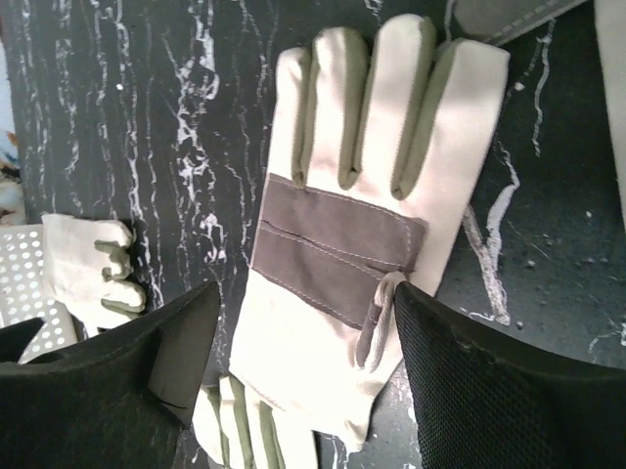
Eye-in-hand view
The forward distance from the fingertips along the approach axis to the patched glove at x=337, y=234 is 0.07m.
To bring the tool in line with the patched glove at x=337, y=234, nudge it right.
